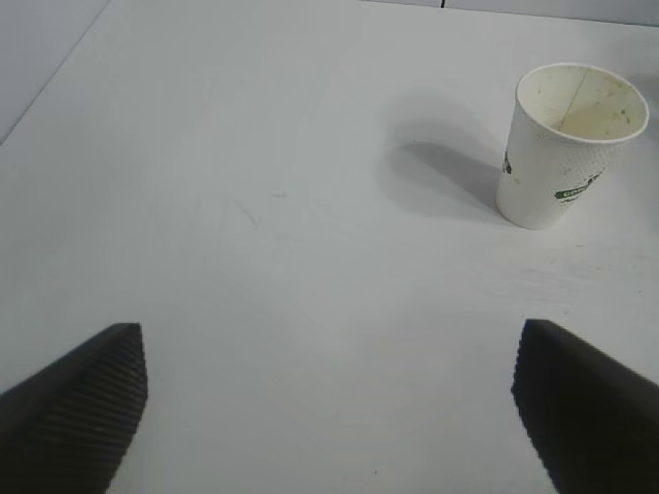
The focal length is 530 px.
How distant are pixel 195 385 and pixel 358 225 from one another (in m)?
0.180

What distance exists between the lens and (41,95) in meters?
0.554

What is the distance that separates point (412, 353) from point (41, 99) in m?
0.456

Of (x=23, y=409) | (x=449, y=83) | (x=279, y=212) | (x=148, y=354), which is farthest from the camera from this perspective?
(x=449, y=83)

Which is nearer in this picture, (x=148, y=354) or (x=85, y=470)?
(x=85, y=470)

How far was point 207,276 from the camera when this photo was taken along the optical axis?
41.1 cm

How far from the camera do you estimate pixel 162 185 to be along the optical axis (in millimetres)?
474

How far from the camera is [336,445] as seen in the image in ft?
1.087

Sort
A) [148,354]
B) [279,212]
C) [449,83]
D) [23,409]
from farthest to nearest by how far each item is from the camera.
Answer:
[449,83], [279,212], [148,354], [23,409]

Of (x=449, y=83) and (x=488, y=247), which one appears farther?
(x=449, y=83)

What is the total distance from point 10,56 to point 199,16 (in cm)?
22.2

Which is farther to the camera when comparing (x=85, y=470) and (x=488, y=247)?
(x=488, y=247)

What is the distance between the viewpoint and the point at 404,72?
1.926 feet

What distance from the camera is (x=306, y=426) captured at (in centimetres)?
33.9

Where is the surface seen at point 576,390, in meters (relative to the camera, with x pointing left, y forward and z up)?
(-0.044, 0.099, -0.029)

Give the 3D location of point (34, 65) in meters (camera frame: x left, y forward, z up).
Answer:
(0.310, 0.550, 0.172)

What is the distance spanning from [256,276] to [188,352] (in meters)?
0.076

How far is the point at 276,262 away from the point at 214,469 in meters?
0.156

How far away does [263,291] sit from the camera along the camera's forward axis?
40.2 centimetres

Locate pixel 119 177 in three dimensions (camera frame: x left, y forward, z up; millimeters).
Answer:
(194, 479, 49)

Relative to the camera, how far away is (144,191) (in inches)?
18.43

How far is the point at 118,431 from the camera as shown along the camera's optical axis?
0.357 feet

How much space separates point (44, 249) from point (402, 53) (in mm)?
421
